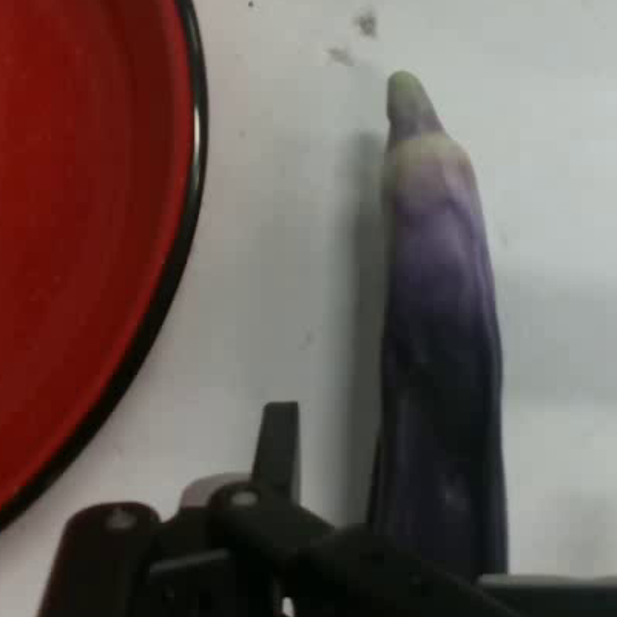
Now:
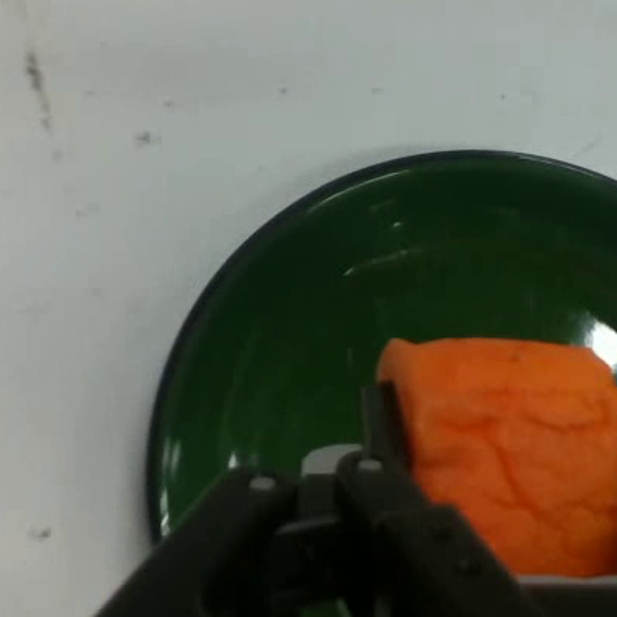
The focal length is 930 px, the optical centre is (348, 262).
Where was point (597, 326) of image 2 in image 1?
out of view
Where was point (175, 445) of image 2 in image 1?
out of view
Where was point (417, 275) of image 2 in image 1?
out of view
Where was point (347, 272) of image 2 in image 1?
out of view
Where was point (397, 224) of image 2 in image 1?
out of view
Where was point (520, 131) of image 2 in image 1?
out of view
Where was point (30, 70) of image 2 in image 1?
out of view
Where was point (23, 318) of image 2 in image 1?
out of view
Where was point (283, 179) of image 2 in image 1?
out of view
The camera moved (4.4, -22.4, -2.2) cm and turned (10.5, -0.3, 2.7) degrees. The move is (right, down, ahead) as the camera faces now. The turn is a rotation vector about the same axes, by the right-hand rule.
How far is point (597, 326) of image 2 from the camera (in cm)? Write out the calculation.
In image 1: out of view, so can't triangulate
Depth by eye ≈ 34.1 cm
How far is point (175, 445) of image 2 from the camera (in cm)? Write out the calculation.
In image 1: out of view, so can't triangulate
Depth by eye ≈ 31.6 cm
